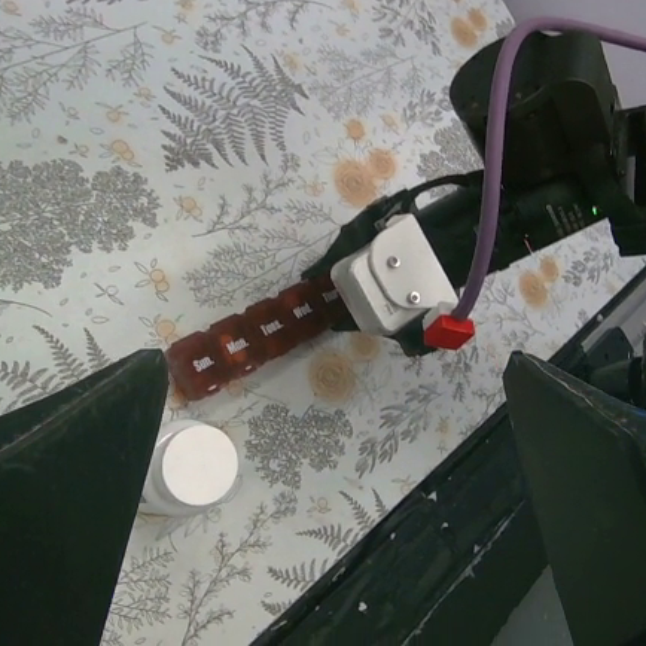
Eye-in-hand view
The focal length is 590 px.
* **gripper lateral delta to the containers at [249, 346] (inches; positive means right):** -2
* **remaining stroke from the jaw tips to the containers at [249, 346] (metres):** 0.14
